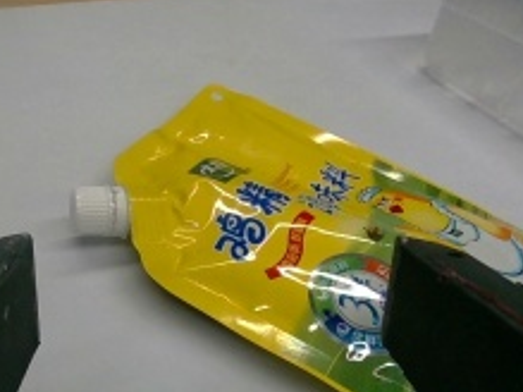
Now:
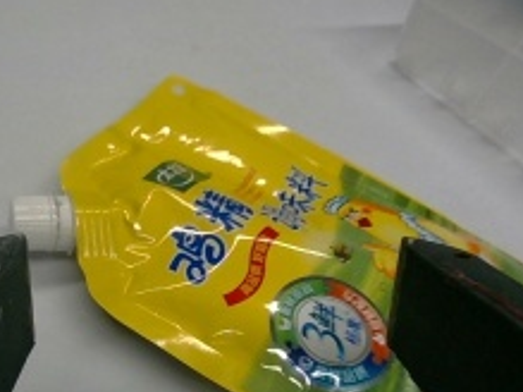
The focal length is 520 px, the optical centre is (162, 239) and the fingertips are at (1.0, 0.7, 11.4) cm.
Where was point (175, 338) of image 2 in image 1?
[223, 307]
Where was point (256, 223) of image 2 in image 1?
[293, 208]
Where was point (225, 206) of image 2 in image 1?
[264, 194]
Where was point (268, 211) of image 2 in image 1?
[304, 199]
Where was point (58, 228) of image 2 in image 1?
[114, 214]
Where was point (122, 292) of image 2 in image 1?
[173, 269]
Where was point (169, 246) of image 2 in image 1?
[214, 230]
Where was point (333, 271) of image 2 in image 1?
[366, 249]
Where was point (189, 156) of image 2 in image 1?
[229, 153]
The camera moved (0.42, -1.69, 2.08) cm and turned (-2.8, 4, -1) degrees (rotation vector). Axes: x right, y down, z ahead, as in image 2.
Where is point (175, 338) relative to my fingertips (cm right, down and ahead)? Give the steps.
Same point in image 1: (223, 307)
Lens distortion: small
With the camera's turn undone = (223, 307) rotated by (2.8, -4, 1) degrees = (185, 282)
Parallax in y = 282 − 338 = -56 px
Pixels from centre = 282 − 239 = 43 px
Depth = (focal length × move down − pixels from centre × move ahead) / parallax = (520 × (-1.69) − 43 × 2.08) / (-56) = (-878.8 − 89.44) / (-56) = -968.24 / (-56) = 17.3 cm
Right of the camera = (x − centre x) × depth / focal length = (175 − 162) × 17.3 / 520 = 0.4 cm
Down from the camera = (y − centre y) × depth / focal length = (338 − 239) × 17.3 / 520 = 3.3 cm
Offset = (right, down, depth) − fingertips = (0.4, 3.3, 17.3) − (1.0, 0.7, 11.4) = (-0.6, 2.6, 5.9) cm
Would closing now pinch that exact spot? no
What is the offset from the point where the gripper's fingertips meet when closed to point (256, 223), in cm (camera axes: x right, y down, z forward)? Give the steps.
Same point in image 1: (293, 208)
Lens distortion: small
With the camera's turn undone = (293, 208) rotated by (2.8, -4, 1) degrees = (256, 185)
Parallax in y = 185 − 223 = -38 px
Pixels from centre = 185 − 239 = -54 px
Depth = (focal length × move down − pixels from centre × move ahead) / parallax = (520 × (-1.69) − (-54) × 2.08) / (-38) = (-878.8 − (-112.32)) / (-38) = -766.48 / (-38) = 20.2 cm
Right of the camera = (x − centre x) × depth / focal length = (256 − 162) × 20.2 / 520 = 3.7 cm
Down from the camera = (y − centre y) × depth / focal length = (223 − 239) × 20.2 / 520 = -0.6 cm
Offset = (right, down, depth) − fingertips = (3.7, -0.6, 20.2) − (1.0, 0.7, 11.4) = (2.7, -1.3, 8.8) cm
Would closing now pinch that exact spot? no
